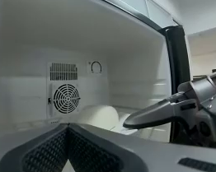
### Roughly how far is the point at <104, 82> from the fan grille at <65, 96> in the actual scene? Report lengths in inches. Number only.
6.2

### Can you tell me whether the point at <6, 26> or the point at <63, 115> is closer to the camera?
point at <6, 26>

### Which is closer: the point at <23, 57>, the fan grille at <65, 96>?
point at <23, 57>

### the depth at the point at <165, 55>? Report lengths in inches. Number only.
12.7

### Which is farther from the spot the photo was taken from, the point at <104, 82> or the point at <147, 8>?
point at <147, 8>

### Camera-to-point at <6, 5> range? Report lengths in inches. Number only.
3.4

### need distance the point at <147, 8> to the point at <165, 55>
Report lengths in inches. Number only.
71.8

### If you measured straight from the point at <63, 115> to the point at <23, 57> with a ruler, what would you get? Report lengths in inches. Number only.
7.2

